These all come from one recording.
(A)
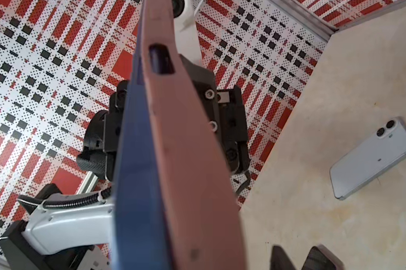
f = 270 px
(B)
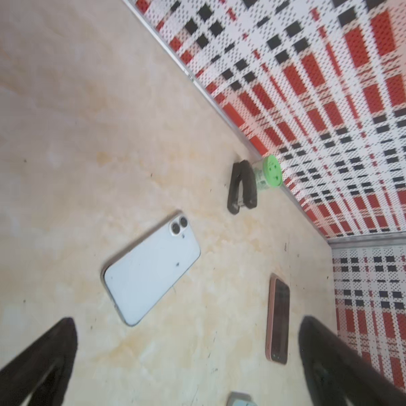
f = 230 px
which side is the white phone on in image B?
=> left
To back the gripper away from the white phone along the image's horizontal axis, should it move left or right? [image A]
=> left
